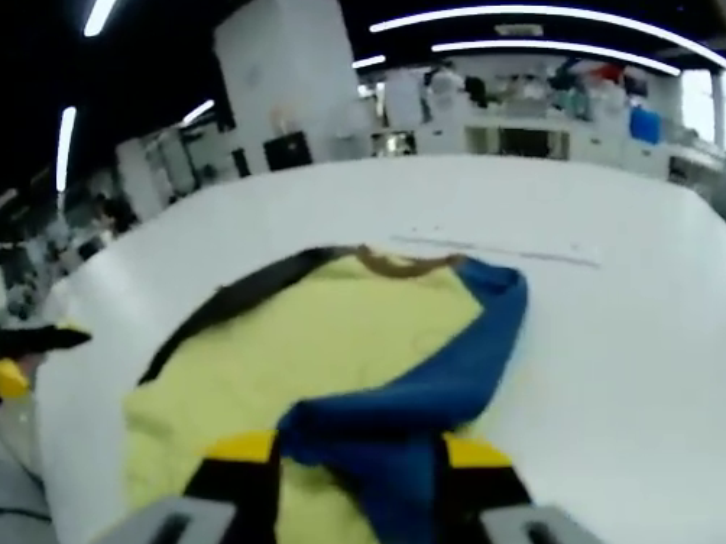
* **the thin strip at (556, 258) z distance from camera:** 32.2 cm.
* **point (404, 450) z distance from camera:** 14.4 cm.
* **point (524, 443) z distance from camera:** 15.4 cm.
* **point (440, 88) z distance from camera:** 361.2 cm.
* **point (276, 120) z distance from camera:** 256.6 cm.
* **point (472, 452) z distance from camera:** 8.4 cm.
